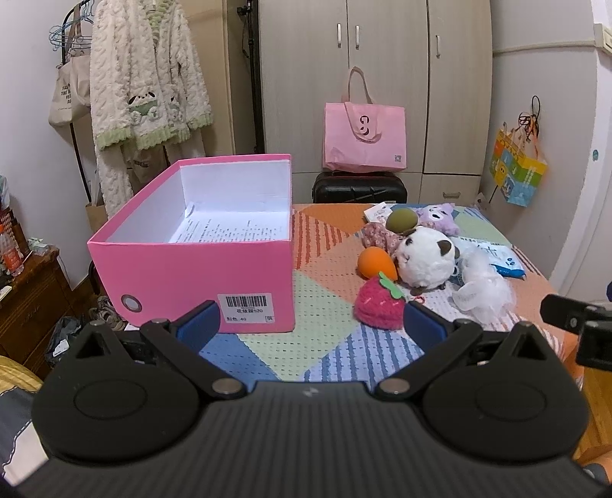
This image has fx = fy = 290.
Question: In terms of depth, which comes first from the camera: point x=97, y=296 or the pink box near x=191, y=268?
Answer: the pink box near x=191, y=268

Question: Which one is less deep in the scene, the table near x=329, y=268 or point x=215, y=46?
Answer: the table near x=329, y=268

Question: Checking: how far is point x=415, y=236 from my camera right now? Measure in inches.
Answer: 12.3 in

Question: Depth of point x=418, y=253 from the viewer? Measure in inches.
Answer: 12.0 in

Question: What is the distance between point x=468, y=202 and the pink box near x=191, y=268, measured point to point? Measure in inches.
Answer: 55.7 in

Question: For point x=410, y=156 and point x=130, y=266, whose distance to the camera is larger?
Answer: point x=410, y=156

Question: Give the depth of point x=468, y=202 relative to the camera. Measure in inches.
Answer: 50.9 in

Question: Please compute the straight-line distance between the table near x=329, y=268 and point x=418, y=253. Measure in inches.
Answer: 4.8 in

